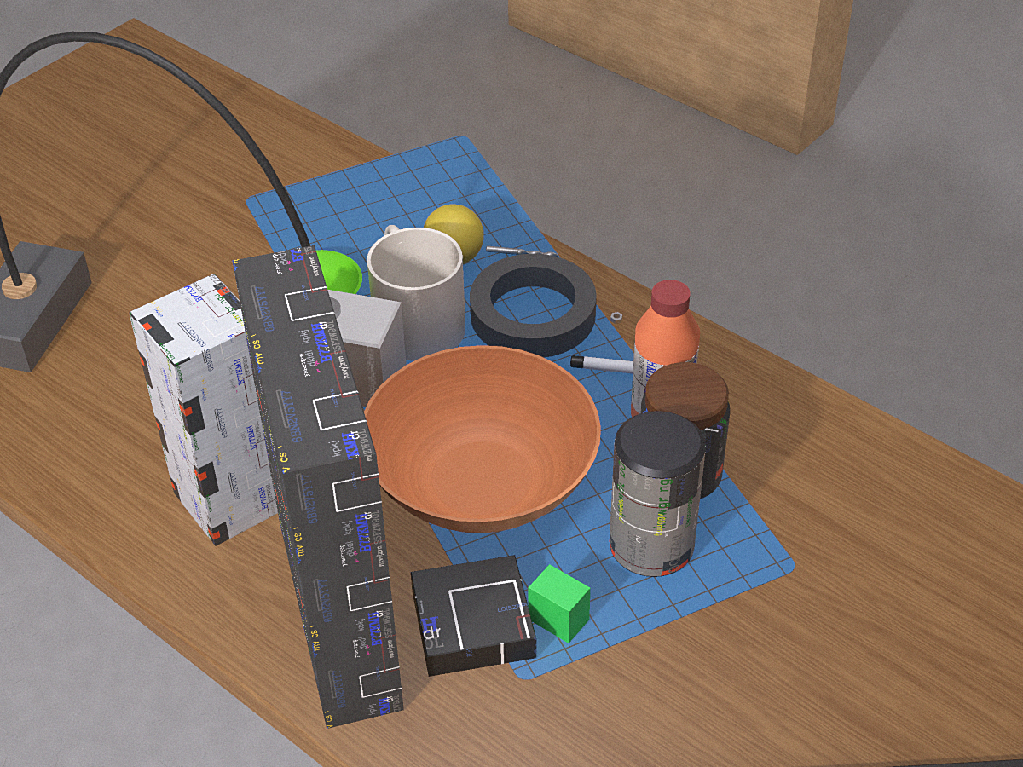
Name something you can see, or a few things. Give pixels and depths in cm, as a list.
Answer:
- block (559, 603): 113.7 cm

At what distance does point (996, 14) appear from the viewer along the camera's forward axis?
3093 millimetres

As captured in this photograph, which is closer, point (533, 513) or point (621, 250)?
point (533, 513)

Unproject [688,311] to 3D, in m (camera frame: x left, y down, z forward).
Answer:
(-0.140, -0.057, 1.242)

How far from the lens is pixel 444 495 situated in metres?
1.26

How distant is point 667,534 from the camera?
1.16 metres

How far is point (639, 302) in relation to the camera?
4.676ft

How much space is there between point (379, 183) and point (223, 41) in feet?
5.37

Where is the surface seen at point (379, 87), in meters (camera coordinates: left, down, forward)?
(0.247, -0.555, 2.942)

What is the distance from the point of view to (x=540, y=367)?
1288 mm

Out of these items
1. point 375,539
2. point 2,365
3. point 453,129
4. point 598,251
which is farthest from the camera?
point 453,129

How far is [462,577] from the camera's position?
117.2cm

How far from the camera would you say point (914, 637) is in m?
1.16

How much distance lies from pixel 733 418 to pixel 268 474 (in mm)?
391

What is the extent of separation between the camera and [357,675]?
1.08m

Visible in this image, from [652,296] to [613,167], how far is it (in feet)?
5.14

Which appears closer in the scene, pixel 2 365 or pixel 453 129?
pixel 2 365

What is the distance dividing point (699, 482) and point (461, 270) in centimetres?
31.5
